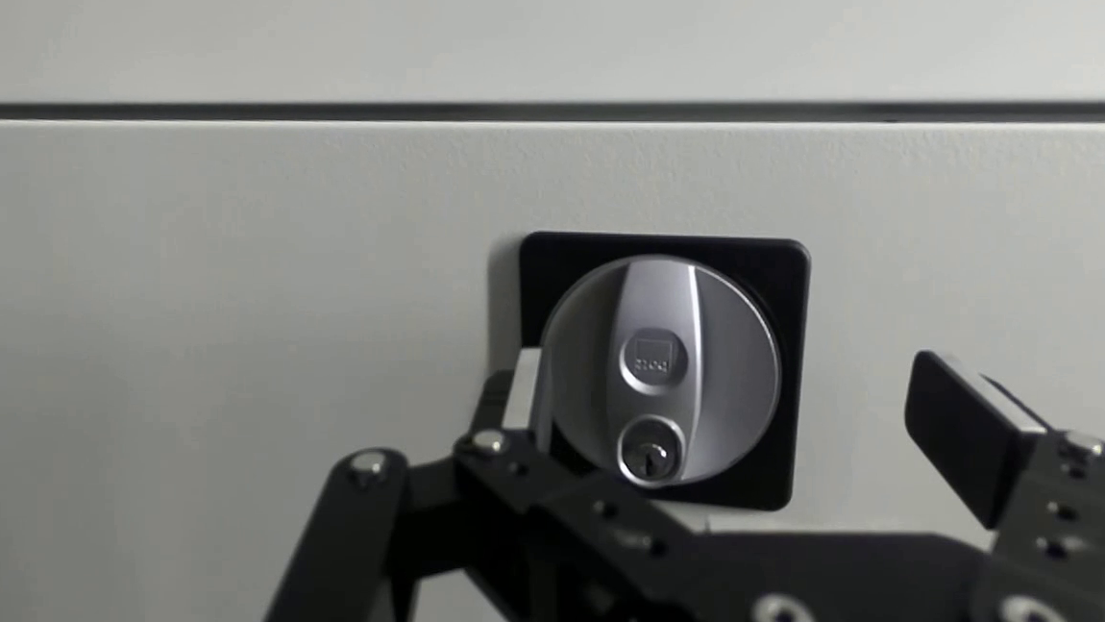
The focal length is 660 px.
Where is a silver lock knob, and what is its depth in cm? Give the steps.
Position in the image: (664, 372)
Opposite edges: (551, 316), (768, 424)
Size in the image = √((768 - 551)² + (424 - 316)²) = 242 px
Real size ≈ 7.9 cm
Distance from the camera = focal length · real size / size in the image = 660 · 7.9 / 242 = 21.5 cm
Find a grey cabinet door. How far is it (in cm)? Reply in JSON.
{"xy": [308, 271], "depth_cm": 23.8}
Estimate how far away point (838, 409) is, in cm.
21.5
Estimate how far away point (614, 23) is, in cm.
20.8
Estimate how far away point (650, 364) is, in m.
0.208
